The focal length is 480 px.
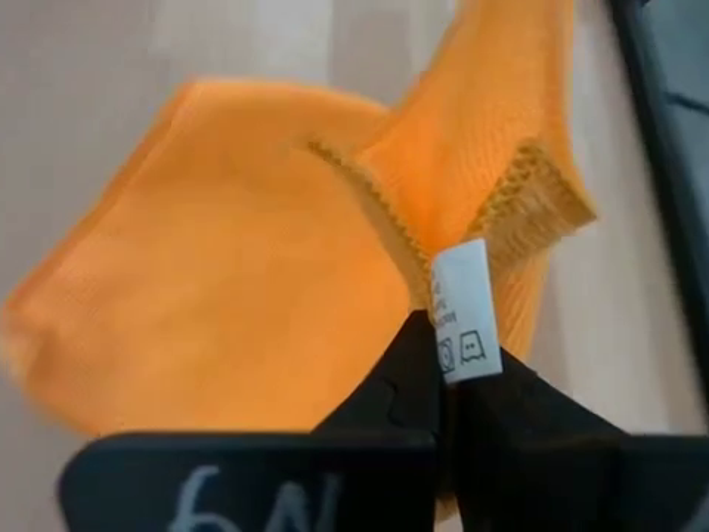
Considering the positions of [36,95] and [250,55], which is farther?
[250,55]

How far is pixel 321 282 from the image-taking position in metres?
0.220

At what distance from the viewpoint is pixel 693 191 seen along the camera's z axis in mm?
316

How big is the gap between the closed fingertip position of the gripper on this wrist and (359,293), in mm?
115

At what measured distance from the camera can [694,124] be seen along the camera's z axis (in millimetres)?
1924

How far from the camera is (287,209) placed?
227 millimetres

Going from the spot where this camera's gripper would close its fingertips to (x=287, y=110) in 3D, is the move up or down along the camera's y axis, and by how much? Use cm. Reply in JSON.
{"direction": "up", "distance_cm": 9.3}

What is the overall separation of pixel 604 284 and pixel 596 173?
8.4 cm

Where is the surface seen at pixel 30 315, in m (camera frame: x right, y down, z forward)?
(-0.121, 0.019, 0.186)

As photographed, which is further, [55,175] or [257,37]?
[257,37]

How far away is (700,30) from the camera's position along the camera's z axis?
87.95 inches

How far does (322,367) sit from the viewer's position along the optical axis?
8.16 inches

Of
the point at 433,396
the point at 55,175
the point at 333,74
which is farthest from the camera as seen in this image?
the point at 333,74

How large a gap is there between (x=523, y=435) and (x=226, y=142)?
0.649 ft

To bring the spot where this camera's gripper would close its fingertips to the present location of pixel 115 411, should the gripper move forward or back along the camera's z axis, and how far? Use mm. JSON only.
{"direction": "forward", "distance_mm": 74}

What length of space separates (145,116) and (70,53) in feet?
0.150

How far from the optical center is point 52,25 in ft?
0.775

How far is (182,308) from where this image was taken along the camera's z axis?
0.201 m

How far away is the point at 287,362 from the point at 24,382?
0.094 meters

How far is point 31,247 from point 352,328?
134 mm

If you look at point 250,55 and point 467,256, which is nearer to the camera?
point 467,256

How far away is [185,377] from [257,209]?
0.261 ft

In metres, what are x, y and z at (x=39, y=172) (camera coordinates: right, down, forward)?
(-0.133, -0.040, 0.210)

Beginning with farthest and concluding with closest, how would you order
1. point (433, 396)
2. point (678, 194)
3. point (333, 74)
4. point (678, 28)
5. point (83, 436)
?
point (678, 28) > point (678, 194) > point (333, 74) > point (83, 436) > point (433, 396)

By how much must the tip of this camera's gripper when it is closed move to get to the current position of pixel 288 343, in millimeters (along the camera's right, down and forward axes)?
(-45, 16, 99)

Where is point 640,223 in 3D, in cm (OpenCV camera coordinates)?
(19.7, -2.9, 31.7)

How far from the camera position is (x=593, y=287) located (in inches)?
11.12
